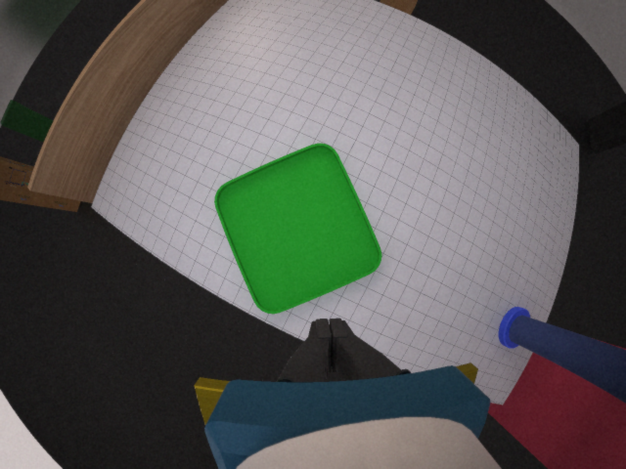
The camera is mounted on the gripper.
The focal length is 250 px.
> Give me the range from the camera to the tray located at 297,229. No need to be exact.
40 cm
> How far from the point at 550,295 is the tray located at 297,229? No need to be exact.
61 cm
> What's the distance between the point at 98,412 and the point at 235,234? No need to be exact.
214 cm
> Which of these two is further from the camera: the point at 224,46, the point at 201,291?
the point at 201,291
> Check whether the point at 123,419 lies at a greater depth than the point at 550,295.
yes
